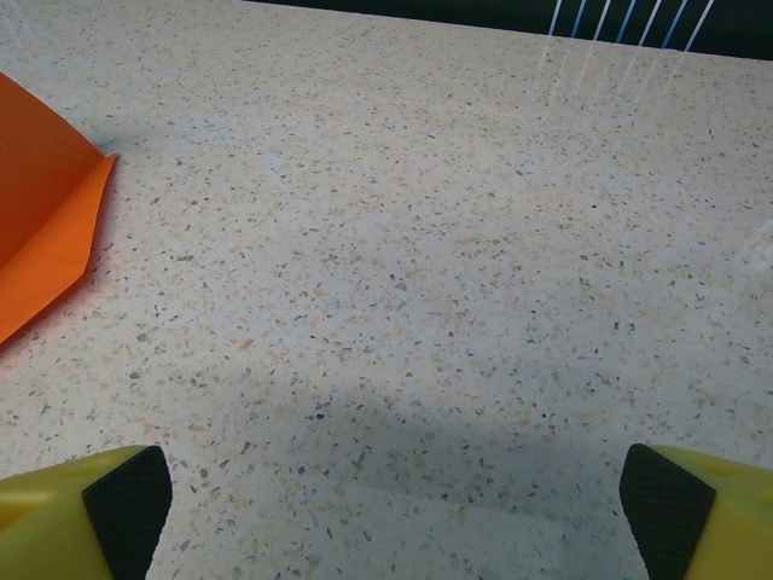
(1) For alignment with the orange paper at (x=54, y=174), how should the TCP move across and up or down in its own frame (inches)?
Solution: left by 6.6 inches, then up by 0.9 inches
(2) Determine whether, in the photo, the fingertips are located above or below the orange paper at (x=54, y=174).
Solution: below
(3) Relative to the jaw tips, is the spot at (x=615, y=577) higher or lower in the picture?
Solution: lower
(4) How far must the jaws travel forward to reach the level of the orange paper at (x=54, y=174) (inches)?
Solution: approx. 6.5 inches
